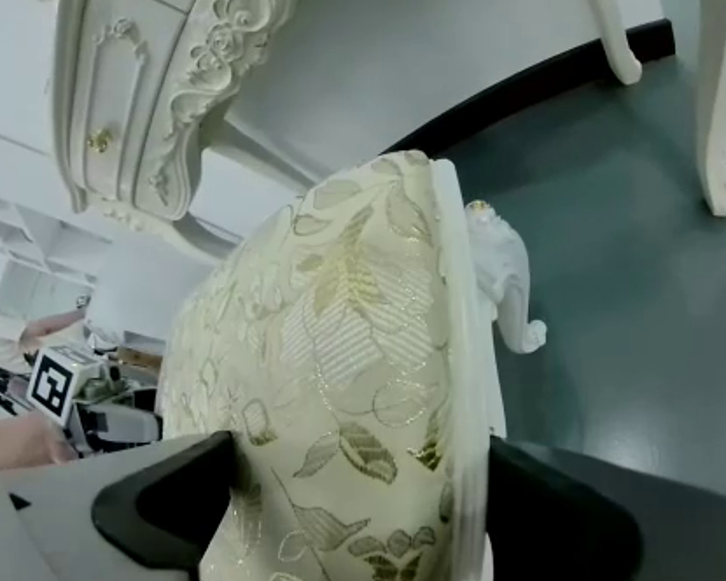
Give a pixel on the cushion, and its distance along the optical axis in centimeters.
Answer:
(352, 445), 6.1 centimeters

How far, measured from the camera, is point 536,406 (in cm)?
35.9

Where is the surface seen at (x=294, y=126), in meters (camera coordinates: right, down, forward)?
(-0.208, -0.513, 0.742)

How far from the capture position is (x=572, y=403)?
0.323 meters

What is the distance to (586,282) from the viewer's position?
0.357 metres

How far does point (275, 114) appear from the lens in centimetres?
69.8

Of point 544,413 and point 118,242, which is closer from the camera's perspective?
point 544,413

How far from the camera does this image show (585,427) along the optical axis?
11.75 inches

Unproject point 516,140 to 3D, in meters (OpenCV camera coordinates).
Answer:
(0.353, -0.344, 0.520)

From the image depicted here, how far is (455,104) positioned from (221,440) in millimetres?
872

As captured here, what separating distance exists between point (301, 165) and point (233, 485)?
97.3 cm

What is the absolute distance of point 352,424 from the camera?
63 millimetres

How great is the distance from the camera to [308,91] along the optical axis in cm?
63.6

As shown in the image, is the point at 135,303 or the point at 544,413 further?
the point at 135,303

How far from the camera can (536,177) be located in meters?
0.468

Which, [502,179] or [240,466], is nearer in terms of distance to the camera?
[240,466]

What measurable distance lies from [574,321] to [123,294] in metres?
1.392

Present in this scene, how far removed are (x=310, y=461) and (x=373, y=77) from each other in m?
0.811
